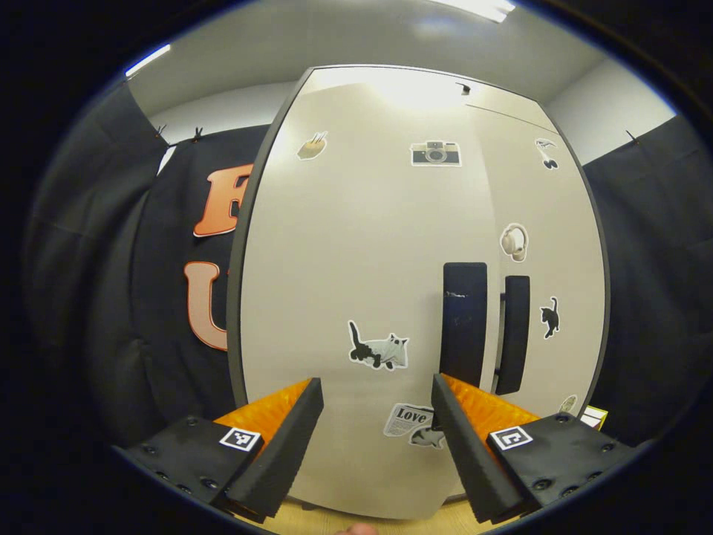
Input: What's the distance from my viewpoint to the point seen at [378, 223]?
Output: Approximately 23.5 cm
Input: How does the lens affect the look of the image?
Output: Strong fisheye distortion with dark edges
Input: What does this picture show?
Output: A gripper with orange inner pads faces a pale, two-door appliance or cabinet decorated with stickers, with dark curtains on either side.
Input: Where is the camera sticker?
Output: The camera sticker is on the upper part of the pale door, above the dark handles.
